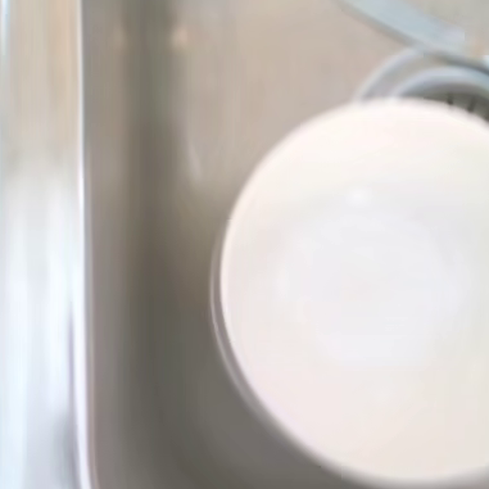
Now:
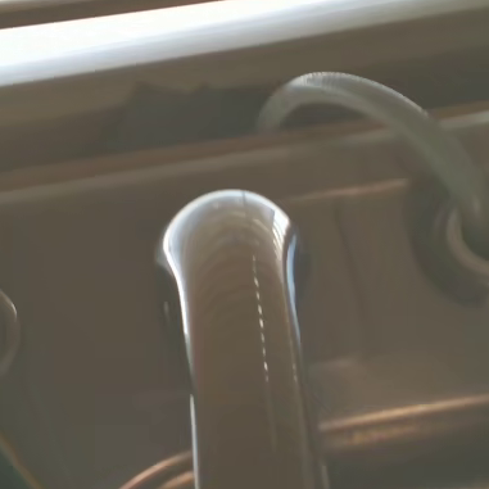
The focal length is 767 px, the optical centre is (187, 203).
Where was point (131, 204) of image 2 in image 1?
out of view
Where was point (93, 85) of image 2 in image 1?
out of view
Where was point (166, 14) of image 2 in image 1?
out of view
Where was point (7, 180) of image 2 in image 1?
out of view
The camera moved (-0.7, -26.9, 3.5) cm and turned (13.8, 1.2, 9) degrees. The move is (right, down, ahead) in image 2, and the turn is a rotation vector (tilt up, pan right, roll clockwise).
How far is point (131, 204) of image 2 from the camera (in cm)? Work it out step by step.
In image 1: out of view, so can't triangulate
Depth: about 31.8 cm
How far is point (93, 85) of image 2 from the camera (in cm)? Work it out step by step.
In image 1: out of view, so can't triangulate
Depth: about 45.1 cm
